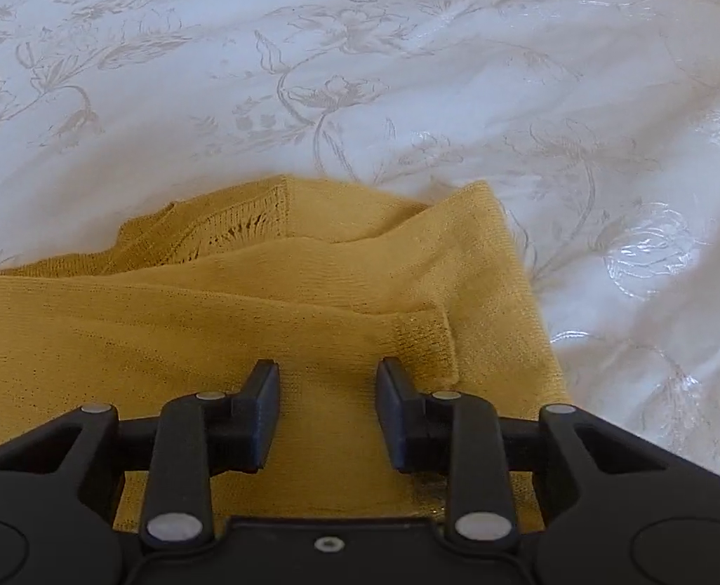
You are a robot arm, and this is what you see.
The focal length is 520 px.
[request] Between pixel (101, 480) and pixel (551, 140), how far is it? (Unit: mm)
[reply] 237 millimetres
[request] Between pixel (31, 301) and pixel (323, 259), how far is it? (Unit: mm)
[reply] 106 millimetres
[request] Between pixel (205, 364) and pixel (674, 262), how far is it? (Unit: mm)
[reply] 174 millimetres
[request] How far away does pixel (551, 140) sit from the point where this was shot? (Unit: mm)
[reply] 237 millimetres
